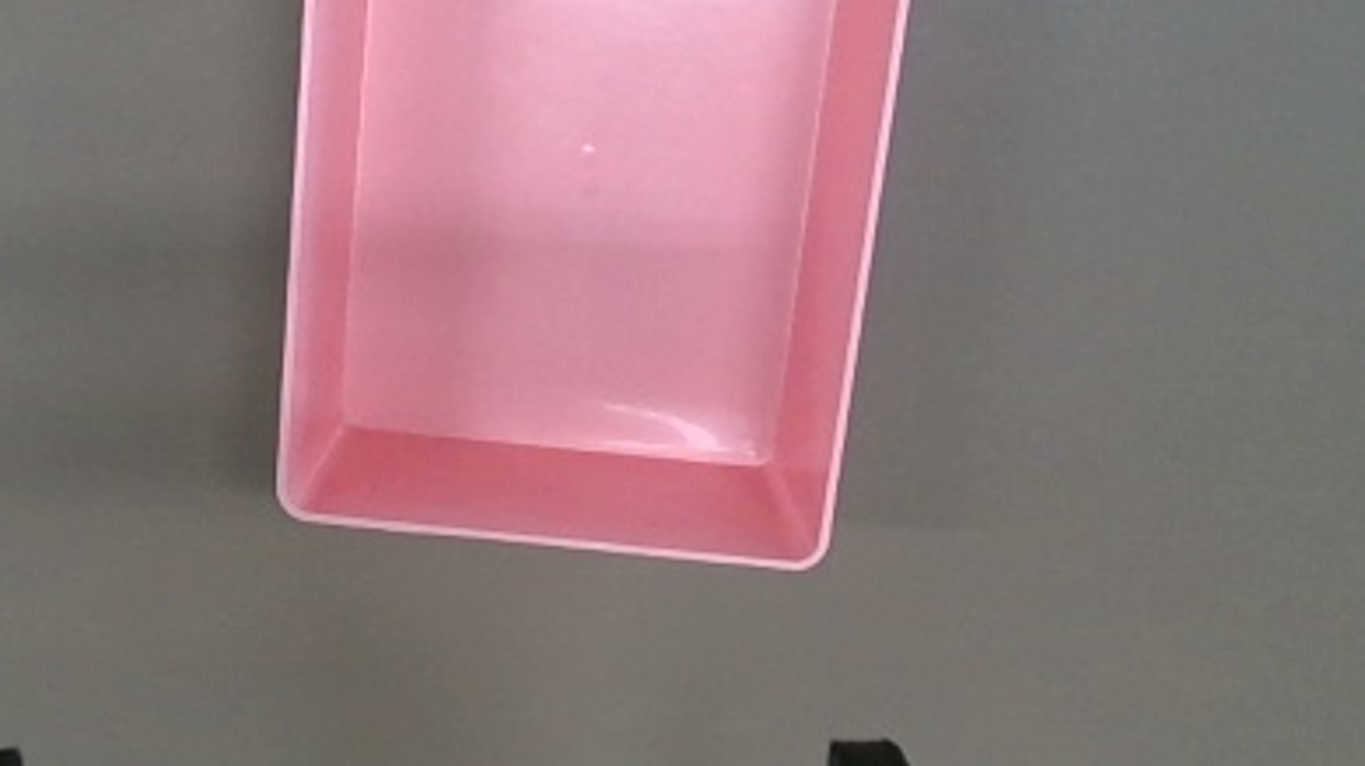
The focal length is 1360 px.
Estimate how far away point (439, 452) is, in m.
0.672
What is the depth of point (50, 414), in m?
0.692
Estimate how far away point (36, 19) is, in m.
0.651
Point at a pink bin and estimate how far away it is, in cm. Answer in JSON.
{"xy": [600, 43], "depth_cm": 64.2}
